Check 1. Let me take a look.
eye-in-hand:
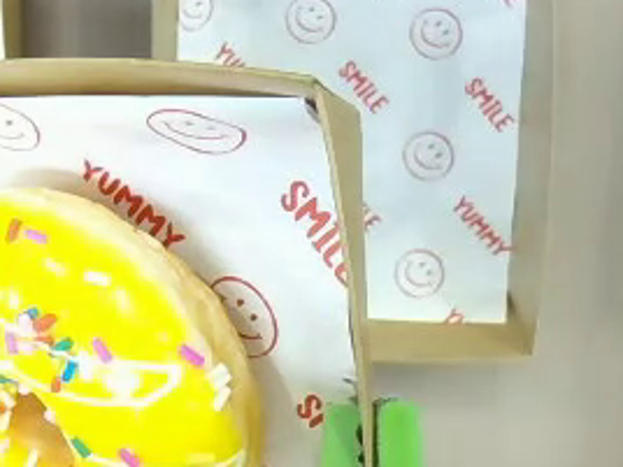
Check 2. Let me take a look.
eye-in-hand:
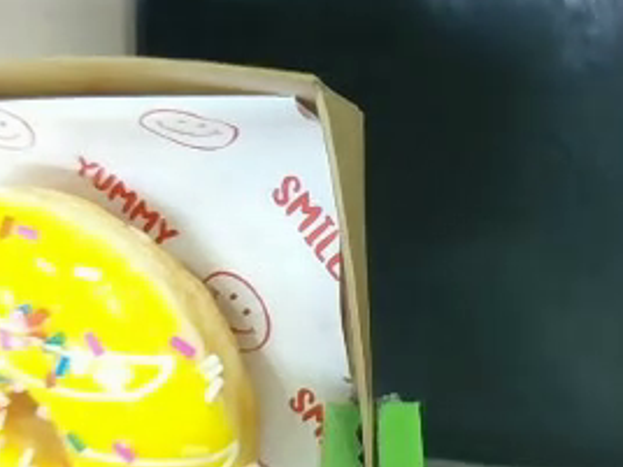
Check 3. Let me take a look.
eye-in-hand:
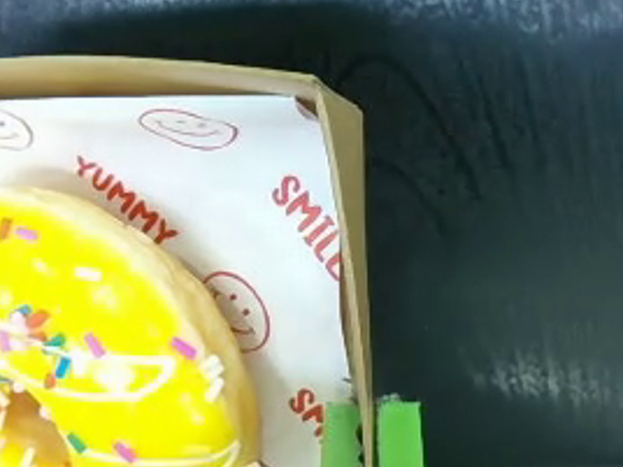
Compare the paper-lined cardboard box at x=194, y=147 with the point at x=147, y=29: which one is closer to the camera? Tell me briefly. It's the paper-lined cardboard box at x=194, y=147.
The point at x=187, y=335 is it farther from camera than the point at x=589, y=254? no
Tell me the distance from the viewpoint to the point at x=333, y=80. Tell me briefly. The camera is 230 mm from the point at x=333, y=80.
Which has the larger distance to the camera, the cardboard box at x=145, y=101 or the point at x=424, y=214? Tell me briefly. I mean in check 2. Looks like the point at x=424, y=214.
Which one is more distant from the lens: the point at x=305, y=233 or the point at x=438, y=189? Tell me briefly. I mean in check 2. That would be the point at x=438, y=189.
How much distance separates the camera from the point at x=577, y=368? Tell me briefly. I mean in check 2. It's about 301 mm away.
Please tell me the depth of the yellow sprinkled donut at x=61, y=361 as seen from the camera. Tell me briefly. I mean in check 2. 152 mm, roughly.
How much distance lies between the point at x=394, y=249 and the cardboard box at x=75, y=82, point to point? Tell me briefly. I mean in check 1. It's about 182 mm.
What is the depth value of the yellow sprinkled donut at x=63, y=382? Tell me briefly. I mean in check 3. Roughly 153 mm from the viewpoint.
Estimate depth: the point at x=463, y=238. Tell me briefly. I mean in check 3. Looks like 241 mm.
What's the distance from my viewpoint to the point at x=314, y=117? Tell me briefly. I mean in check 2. The camera is 137 mm from the point at x=314, y=117.
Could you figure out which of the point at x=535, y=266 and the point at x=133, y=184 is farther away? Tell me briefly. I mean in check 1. It would be the point at x=535, y=266.
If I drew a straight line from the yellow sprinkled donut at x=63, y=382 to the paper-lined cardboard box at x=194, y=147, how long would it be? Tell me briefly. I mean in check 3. I get 52 mm.
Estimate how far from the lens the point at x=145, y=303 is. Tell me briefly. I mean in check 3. Maybe 144 mm.
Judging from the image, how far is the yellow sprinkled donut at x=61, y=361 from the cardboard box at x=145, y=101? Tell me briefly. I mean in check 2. 51 mm
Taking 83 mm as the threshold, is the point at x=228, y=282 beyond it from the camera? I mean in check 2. yes
